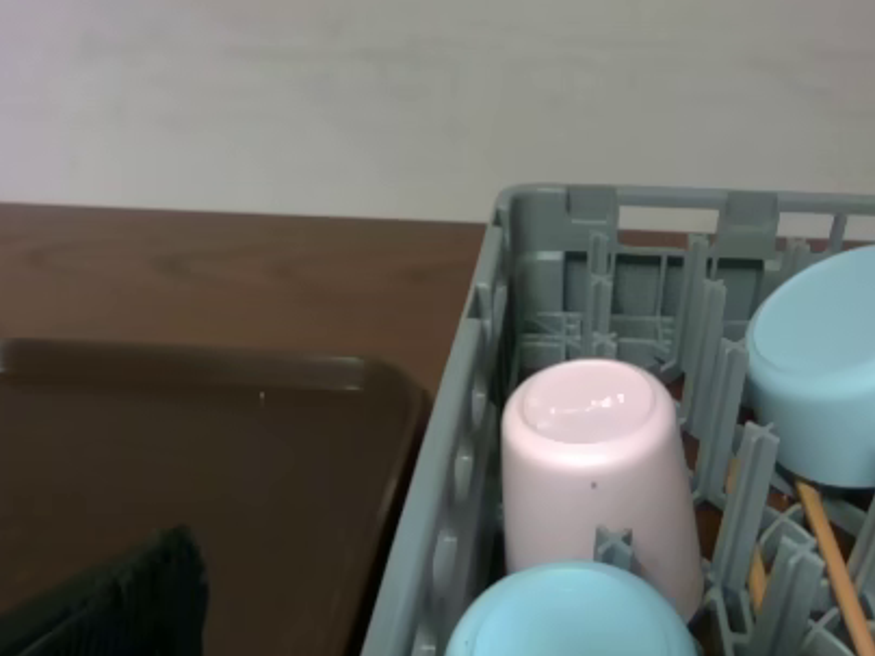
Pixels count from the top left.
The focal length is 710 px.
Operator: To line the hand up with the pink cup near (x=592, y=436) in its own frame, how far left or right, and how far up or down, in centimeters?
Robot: Move the gripper 1.8 centimeters right and 4.9 centimeters down.
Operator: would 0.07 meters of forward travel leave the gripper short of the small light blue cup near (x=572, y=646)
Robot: nope
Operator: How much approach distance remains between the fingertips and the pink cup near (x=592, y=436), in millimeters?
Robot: Approximately 110 millimeters.
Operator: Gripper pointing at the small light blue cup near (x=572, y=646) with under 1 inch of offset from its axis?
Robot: nope
